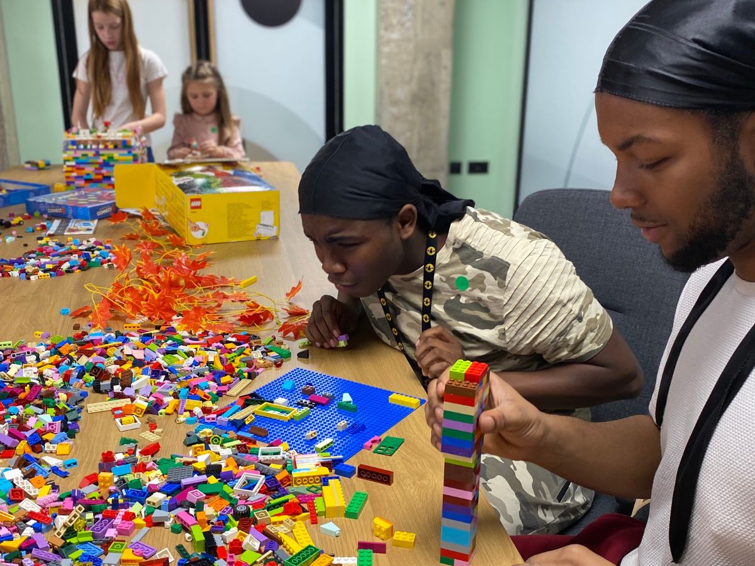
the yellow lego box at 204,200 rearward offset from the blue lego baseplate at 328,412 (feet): 2.2
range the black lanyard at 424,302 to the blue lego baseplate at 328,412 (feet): 0.9
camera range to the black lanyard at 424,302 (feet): 5.5
